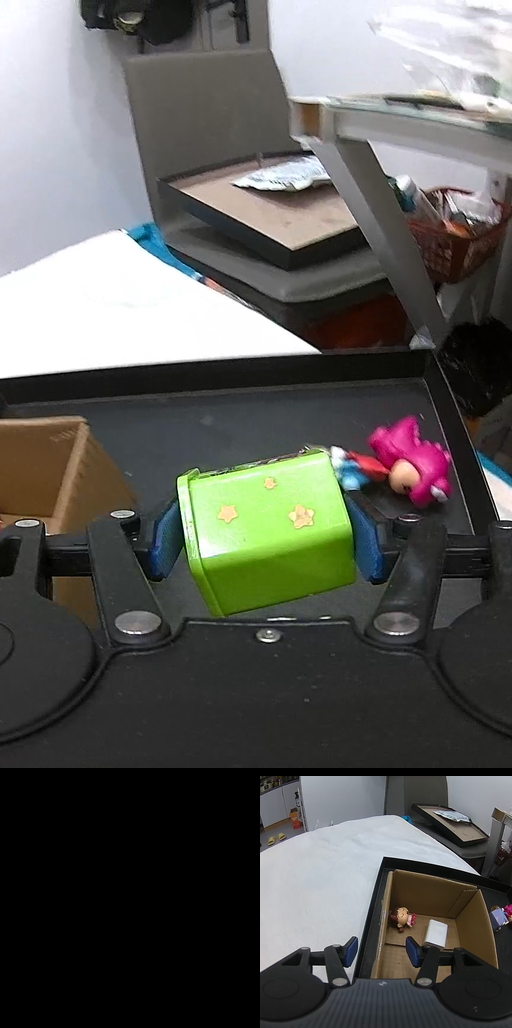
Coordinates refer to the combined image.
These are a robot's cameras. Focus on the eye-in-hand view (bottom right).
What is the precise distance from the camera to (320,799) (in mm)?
991

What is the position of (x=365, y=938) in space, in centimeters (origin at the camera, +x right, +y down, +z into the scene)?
(-3.2, 5.6, 21.8)

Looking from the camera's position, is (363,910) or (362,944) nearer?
(362,944)

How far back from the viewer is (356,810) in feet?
4.120

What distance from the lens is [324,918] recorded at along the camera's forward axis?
0.249 m

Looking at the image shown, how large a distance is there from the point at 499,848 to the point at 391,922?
558mm

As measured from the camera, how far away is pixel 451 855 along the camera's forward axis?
41.2 centimetres

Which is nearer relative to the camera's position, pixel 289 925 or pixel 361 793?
pixel 289 925

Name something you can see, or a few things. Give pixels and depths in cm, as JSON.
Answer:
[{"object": "white block", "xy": [436, 933], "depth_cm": 21.3}, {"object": "cardboard box", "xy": [475, 923], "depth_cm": 18.9}, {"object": "doll", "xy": [402, 918], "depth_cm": 22.0}, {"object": "black tray", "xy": [374, 900], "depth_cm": 26.8}, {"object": "white-covered worktop", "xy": [306, 884], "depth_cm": 30.0}]

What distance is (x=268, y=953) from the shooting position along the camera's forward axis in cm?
18.8

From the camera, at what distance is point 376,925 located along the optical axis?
0.806 feet

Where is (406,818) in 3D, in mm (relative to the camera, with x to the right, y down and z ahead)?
(101, -395, 593)

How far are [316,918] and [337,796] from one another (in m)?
1.346

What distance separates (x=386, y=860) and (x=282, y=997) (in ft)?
1.063

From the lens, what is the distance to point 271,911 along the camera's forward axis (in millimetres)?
244

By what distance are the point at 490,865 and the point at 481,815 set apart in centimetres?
40.1

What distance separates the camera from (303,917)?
246 millimetres

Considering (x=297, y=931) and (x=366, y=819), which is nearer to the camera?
(x=297, y=931)
